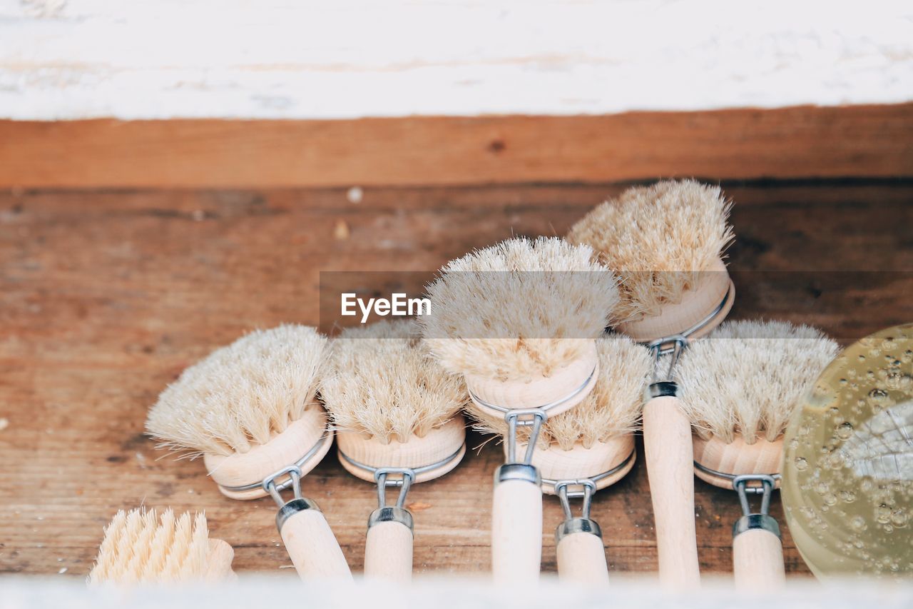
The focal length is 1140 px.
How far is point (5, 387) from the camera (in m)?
0.53
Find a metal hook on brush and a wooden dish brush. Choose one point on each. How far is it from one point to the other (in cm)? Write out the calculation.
Metal hook on brush: pixel (400, 504), depth ~ 42.3 cm
Wooden dish brush: pixel (665, 320), depth ~ 45.3 cm
Difference across the image ~ 12.4 cm
Depth difference = 45.3 - 42.3 = 3.0 cm
Total distance = sqrt(difference across the image**2 + depth difference**2) = sqrt(12.4**2 + 3.0**2) = 12.8 cm
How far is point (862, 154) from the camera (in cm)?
57.8
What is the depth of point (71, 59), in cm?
44.9
